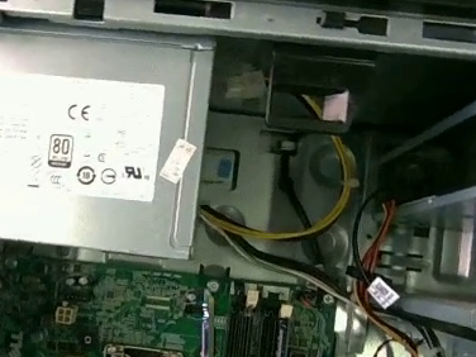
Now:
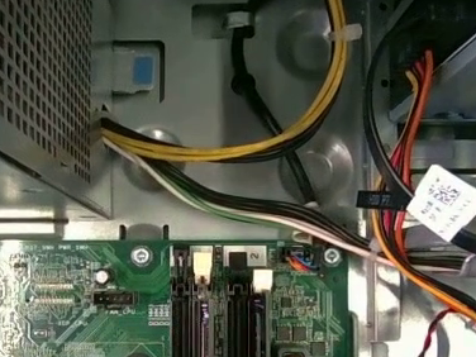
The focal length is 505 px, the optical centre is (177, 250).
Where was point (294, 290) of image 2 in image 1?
[302, 316]
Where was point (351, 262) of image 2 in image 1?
[339, 303]
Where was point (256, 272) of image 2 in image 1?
[283, 306]
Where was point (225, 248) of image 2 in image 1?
[265, 287]
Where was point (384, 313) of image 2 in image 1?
[355, 336]
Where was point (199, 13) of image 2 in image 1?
[263, 135]
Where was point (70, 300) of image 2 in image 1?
[167, 308]
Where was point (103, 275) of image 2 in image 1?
[192, 296]
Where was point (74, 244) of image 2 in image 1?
[172, 274]
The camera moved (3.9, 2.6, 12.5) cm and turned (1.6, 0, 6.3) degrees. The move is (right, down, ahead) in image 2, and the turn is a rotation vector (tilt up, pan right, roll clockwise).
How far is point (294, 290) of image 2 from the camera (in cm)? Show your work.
Match in image 1: (302, 316)
Lens distortion: small
Without the rotation = (302, 316) rotated by (-1.6, 0, -6.3) degrees = (310, 316)
Shift in y = 316 - 290 = 26 px
Pixels from centre = 316 - 250 = 66 px
Depth = (focal length · move down - pixels from centre · move ahead) / shift = (505 · 2.6 - 66 · 12.5) / 26 = (1313 - 825) / 26 = 488 / 26 = 18.8 cm
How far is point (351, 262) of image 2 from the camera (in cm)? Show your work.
Match in image 1: (339, 303)
Lens distortion: small
Without the rotation = (339, 303) rotated by (-1.6, 0, -6.3) degrees = (345, 299)
Shift in y = 299 - 262 = 37 px
Pixels from centre = 299 - 250 = 49 px
Depth = (focal length · move down - pixels from centre · move ahead) / shift = (505 · 2.6 - 49 · 12.5) / 37 = (1313 - 612.5) / 37 = 700.5 / 37 = 18.9 cm
